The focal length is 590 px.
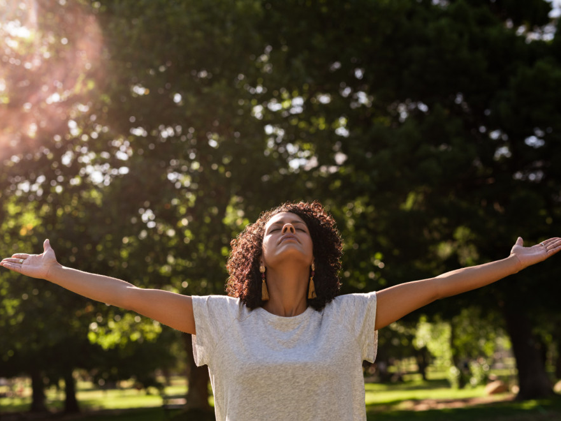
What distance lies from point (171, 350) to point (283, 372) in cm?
4198

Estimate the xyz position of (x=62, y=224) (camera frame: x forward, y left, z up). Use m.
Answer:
(14.31, 5.25, -0.35)

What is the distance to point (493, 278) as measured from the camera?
9.88ft

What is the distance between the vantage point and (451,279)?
3.02m

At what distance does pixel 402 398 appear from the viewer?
2667 cm

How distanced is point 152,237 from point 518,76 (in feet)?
33.3

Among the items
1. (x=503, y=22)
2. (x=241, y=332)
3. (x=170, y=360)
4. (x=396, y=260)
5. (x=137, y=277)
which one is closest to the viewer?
(x=241, y=332)

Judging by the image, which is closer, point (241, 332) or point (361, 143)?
point (241, 332)

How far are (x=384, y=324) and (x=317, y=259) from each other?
61cm

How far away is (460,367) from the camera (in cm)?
4201

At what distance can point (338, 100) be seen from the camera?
16337mm

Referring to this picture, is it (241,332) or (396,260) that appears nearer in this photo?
(241,332)

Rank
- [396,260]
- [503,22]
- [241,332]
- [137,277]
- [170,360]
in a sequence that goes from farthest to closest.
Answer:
[170,360], [503,22], [396,260], [137,277], [241,332]

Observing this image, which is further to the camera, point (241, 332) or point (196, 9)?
point (196, 9)

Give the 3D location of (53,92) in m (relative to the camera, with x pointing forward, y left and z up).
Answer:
(15.30, 5.84, 3.05)

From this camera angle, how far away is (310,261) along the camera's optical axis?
310 cm

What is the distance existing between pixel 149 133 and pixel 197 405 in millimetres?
7442

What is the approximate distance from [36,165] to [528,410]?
1492 cm

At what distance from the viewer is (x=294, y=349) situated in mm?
2686

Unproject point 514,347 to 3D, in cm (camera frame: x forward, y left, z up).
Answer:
(2112, -828, -487)

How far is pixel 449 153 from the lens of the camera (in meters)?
15.1

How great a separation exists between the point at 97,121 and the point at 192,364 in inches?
272

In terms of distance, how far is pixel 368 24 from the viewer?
16.3 m
